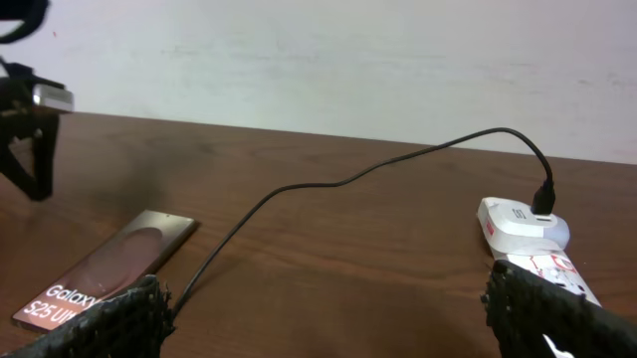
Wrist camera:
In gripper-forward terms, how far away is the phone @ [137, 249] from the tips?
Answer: 21.0 centimetres in the pointing direction.
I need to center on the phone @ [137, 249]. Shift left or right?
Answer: Pretty sure it's left.
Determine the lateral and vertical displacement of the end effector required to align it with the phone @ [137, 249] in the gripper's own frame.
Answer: You'd move 19.3 centimetres left and 14.3 centimetres down.
